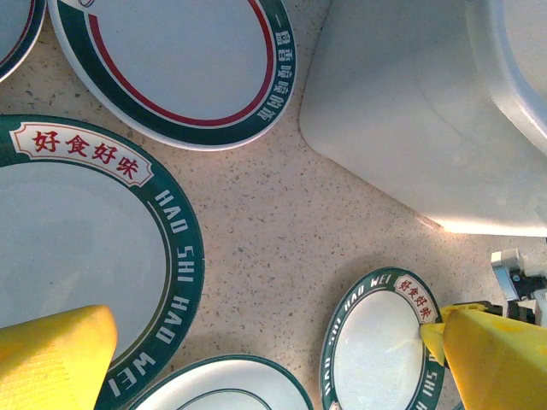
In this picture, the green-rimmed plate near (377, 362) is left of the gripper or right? Right
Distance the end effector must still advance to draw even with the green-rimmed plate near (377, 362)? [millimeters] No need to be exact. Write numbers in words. One hundred sixty millimetres
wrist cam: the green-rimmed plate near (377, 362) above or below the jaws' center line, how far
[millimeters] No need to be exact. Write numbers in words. Down by two hundred twenty-two millimetres
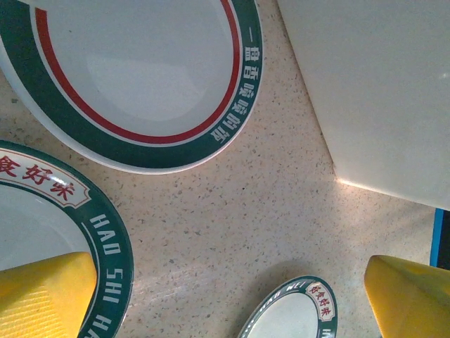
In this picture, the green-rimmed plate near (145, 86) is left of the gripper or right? Left
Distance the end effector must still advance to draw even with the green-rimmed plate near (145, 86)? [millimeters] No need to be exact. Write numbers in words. One hundred thirty-one millimetres
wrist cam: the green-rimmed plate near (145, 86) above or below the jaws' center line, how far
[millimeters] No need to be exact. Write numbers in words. Up by thirty-seven millimetres
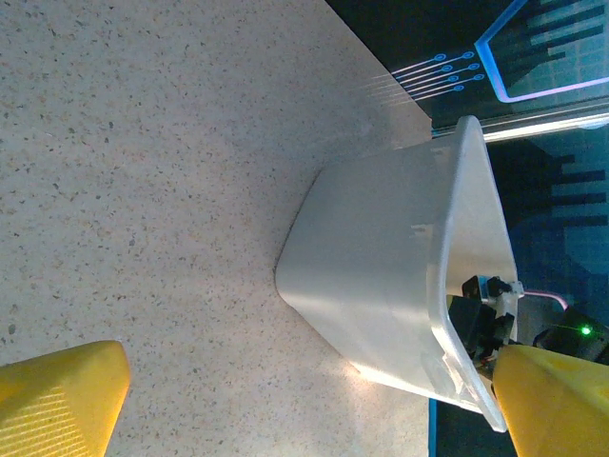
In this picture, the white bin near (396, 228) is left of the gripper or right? Right
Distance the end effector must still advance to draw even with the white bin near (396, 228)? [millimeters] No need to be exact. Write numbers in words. Two hundred ten millimetres
